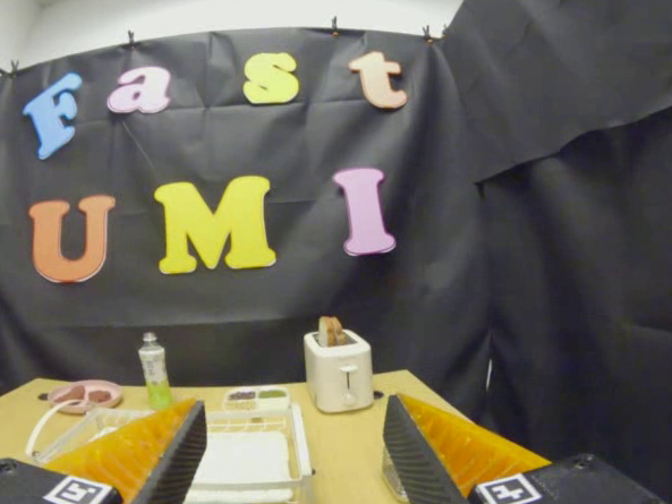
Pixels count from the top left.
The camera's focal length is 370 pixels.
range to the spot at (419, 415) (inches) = 4.9
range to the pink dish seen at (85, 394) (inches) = 27.4
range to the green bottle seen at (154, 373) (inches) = 28.0
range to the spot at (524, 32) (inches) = 27.3
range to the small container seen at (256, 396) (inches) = 31.1
